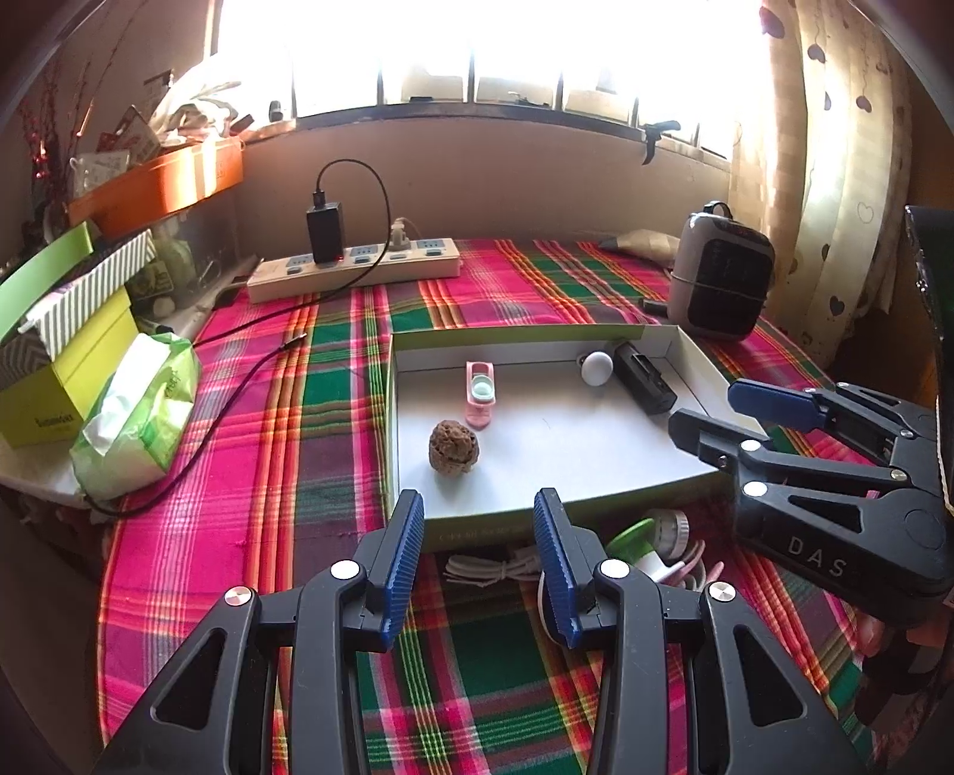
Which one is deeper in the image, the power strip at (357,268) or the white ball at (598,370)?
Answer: My answer is the power strip.
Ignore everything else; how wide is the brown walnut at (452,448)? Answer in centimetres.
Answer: Probably around 2.6 cm.
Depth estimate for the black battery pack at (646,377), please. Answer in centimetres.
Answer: Roughly 24.7 cm.
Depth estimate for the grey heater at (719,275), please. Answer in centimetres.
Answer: 28.6 cm.
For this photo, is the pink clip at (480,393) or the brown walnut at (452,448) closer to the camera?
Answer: The brown walnut, it seems.
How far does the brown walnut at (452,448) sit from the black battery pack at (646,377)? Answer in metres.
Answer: It comes to 0.154 m.
